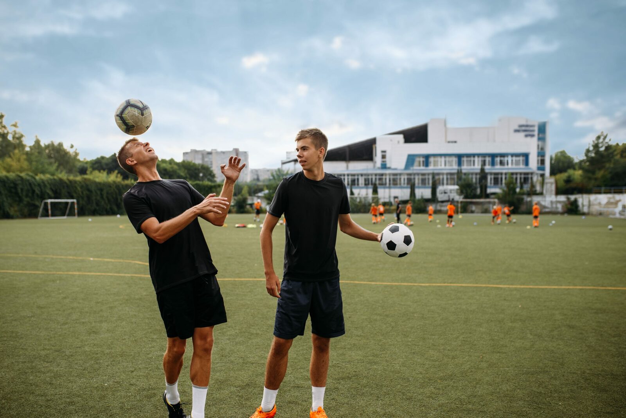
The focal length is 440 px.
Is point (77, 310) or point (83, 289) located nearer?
point (77, 310)

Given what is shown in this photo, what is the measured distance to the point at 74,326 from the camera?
5.62 metres

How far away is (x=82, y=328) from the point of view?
5.55m

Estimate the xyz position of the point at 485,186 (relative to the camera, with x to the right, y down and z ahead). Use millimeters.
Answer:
(25569, -3396, 64562)

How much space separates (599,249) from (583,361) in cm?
1165

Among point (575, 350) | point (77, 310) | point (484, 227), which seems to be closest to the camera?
point (575, 350)

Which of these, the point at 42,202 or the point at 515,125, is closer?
the point at 42,202

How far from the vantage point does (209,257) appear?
3357 millimetres

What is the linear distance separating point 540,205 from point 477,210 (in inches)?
288

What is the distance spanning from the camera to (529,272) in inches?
377

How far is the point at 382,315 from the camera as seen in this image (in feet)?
20.2

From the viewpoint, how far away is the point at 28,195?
3844 cm

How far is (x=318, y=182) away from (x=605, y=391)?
3058mm

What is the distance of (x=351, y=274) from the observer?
9.42 meters

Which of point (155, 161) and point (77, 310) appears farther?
point (77, 310)

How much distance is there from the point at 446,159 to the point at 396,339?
66938 mm

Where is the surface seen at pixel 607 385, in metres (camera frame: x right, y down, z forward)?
(2.62, 1.57, 3.87)

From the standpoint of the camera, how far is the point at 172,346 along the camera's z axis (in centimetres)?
324

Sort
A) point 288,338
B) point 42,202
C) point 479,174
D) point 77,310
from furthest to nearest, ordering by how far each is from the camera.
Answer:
point 479,174 > point 42,202 > point 77,310 > point 288,338

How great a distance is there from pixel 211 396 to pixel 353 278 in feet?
18.2

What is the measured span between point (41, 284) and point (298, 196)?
714 cm

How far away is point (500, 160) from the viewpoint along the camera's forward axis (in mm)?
67750

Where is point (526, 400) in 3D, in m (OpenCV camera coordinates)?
(1.78, 1.59, 3.61)
